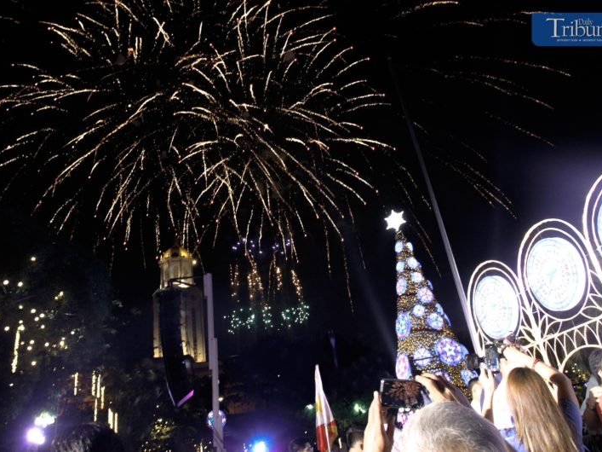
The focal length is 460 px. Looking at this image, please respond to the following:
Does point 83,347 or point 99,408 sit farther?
point 99,408

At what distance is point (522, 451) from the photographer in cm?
235

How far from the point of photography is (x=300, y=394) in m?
33.7

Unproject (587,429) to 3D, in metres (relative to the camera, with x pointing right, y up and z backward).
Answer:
(2.42, -1.72, -3.88)

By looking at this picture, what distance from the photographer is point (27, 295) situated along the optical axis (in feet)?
47.3

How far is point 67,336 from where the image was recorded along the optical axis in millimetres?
16853

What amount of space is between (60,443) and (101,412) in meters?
25.2

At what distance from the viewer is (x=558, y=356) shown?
30.2 feet

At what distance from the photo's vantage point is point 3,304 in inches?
523

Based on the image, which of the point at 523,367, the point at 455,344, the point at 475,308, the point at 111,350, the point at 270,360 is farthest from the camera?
the point at 270,360

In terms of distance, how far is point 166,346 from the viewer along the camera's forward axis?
1228 centimetres

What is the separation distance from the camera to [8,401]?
13.4m

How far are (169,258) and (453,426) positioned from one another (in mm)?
69920

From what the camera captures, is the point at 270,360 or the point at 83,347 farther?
the point at 270,360

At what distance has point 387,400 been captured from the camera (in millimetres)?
2672

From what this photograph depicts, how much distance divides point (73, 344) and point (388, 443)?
701 inches

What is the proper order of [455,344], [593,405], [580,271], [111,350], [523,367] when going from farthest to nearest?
1. [111,350]
2. [455,344]
3. [580,271]
4. [593,405]
5. [523,367]

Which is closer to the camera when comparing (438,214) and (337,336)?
(438,214)

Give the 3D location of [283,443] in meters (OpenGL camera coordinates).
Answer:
(-1.23, -15.70, -33.19)

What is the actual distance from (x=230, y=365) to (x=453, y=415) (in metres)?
37.1

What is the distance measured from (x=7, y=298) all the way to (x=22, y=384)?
272cm

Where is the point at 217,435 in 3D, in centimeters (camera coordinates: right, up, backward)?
(-179, -448, -988)

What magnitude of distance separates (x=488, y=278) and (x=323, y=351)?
26.8m
